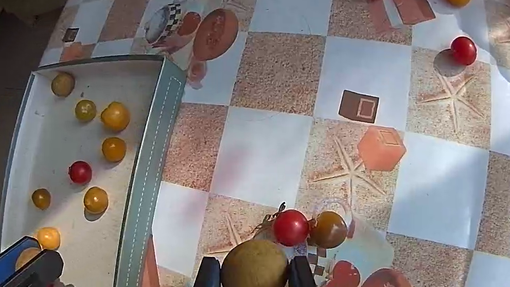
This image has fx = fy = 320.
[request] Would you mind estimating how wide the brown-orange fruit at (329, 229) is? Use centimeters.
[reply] 2.3 cm
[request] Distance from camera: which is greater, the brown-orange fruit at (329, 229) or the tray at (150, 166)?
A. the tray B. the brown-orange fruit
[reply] A
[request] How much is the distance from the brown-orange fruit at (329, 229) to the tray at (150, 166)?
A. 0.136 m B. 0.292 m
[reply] A
